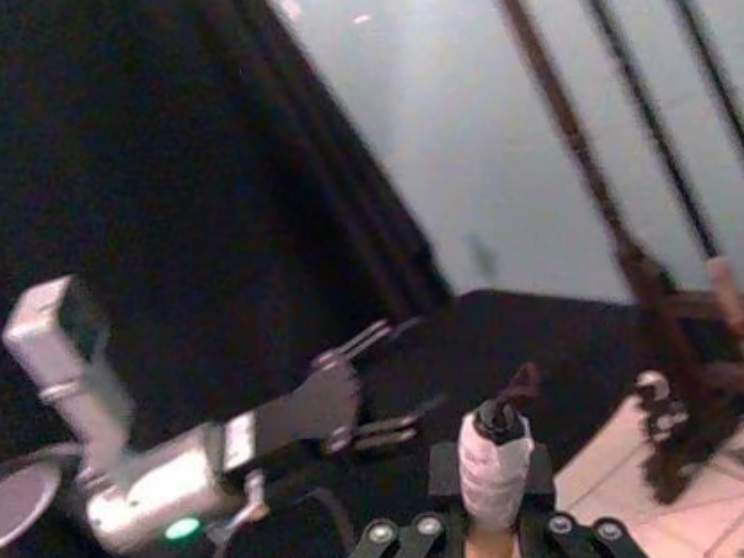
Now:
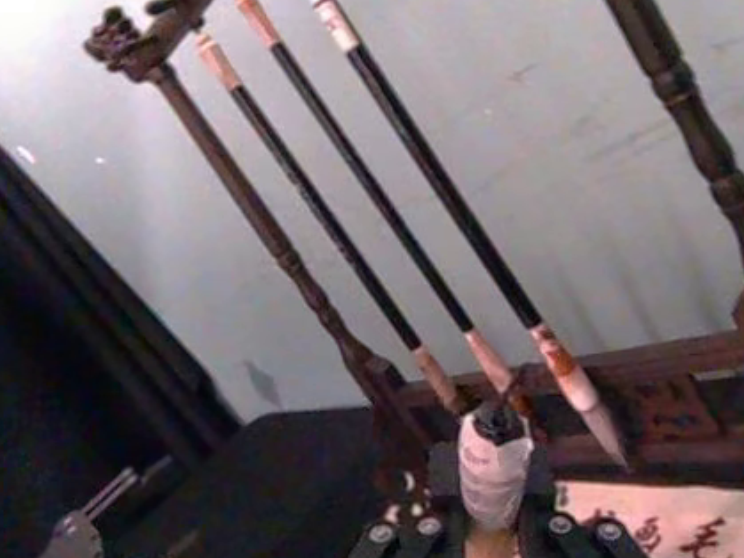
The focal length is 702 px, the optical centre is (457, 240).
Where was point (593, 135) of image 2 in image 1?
out of view
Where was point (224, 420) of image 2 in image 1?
[437, 288]
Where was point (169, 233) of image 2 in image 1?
[416, 99]
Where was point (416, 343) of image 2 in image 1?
[713, 252]
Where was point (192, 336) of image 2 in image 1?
[421, 203]
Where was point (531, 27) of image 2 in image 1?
out of view
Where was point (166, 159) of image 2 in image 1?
[426, 23]
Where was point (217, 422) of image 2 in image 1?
[431, 289]
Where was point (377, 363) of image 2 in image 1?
[649, 264]
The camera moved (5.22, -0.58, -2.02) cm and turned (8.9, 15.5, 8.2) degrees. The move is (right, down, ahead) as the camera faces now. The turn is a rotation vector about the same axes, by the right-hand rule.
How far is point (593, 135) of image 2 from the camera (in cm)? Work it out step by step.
In image 1: out of view, so can't triangulate
Depth ≈ 38.3 cm
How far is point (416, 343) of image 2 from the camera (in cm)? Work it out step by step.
In image 1: (713, 252)
Lens distortion: small
Corrected for the turn = (713, 252) rotated by (-8.9, -15.5, -8.2) degrees = (521, 337)
Shift in x = 521 - 416 = 105 px
Pixels from centre = 521 - 457 = 64 px
Depth = (focal length · move right - pixels from centre · move ahead) / shift = (702 · 5.22 - 64 · (-2.02)) / 105 = (3664.44 - (-129.28)) / 105 = 3793.72 / 105 = 36.1 cm
